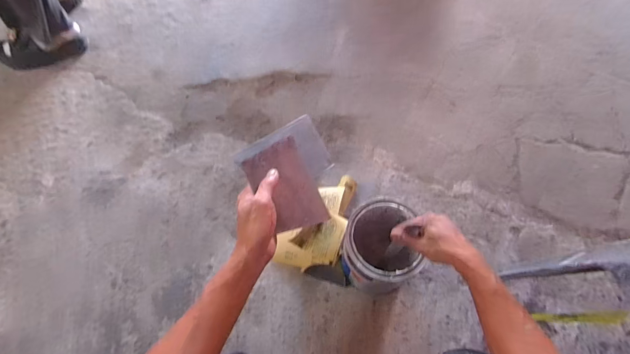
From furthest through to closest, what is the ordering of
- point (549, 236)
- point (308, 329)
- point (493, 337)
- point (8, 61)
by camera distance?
point (8, 61), point (549, 236), point (308, 329), point (493, 337)

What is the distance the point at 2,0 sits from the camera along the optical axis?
1014 millimetres

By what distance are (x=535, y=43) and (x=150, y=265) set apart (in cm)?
147.0

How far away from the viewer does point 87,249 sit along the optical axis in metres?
0.87

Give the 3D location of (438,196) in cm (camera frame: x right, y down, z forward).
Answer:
(35.3, 5.7, 91.5)

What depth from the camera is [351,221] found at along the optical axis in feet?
2.20

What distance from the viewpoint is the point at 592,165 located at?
97.5 cm

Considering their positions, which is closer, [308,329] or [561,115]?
[308,329]

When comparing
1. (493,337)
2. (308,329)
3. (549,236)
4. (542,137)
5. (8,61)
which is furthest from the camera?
(8,61)

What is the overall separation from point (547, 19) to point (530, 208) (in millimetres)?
804

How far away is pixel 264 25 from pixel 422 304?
43.58 inches

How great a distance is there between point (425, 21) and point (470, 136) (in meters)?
0.54

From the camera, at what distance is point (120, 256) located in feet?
2.82

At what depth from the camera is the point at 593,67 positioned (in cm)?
116.0

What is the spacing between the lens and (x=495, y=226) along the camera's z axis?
2.936 feet

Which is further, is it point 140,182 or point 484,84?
point 484,84

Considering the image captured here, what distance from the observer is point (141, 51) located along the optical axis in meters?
1.20

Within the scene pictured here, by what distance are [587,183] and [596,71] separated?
1.561 feet

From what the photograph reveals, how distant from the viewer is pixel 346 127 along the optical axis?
1038mm

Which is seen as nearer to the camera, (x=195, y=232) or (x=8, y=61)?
(x=195, y=232)

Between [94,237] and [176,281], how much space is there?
0.28m

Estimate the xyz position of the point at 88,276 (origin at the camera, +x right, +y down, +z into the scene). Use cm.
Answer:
(-59.1, 26.1, 83.4)

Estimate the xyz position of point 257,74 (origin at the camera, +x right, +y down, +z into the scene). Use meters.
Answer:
(-0.200, -0.359, 1.122)
